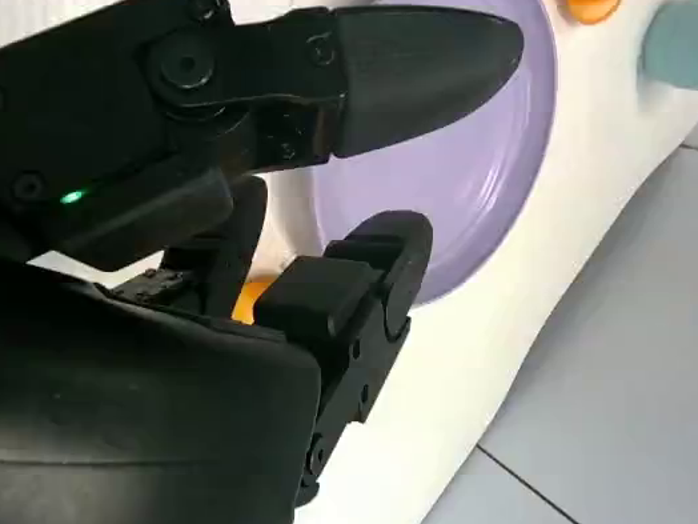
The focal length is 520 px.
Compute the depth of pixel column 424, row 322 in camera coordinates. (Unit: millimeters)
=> The depth is 406 millimeters.
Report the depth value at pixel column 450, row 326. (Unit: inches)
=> 17.2 inches.
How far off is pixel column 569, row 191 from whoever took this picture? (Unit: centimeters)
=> Approximately 48.7 centimeters.
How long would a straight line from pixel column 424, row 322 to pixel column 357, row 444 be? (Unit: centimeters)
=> Just about 10.8 centimeters.
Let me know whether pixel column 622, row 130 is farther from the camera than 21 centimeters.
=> yes
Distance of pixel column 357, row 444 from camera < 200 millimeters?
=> no
